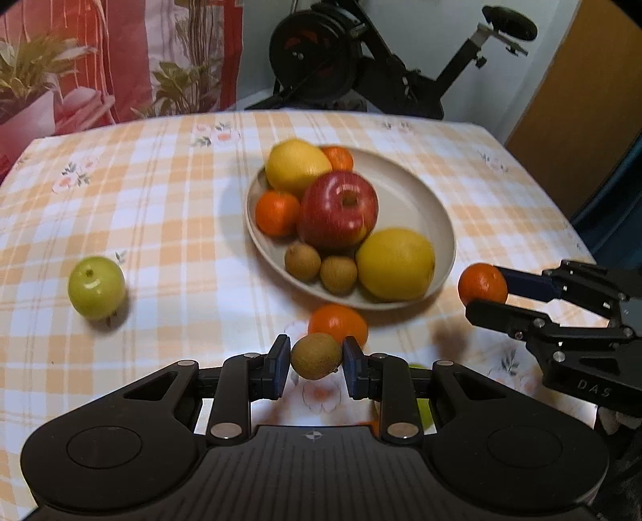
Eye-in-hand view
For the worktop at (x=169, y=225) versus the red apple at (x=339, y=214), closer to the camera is the red apple.
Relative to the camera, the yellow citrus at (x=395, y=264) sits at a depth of 202 millimeters.
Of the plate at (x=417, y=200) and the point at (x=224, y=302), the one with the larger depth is the plate at (x=417, y=200).
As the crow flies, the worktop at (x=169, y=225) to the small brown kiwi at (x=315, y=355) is 190 millimeters.
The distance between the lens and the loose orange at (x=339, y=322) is 191 millimeters.
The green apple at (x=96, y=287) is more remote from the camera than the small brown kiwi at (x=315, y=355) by 24 millimeters.
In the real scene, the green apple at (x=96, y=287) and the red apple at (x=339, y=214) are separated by 182 millimeters, point to point.
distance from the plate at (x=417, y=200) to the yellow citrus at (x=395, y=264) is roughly 138 millimeters
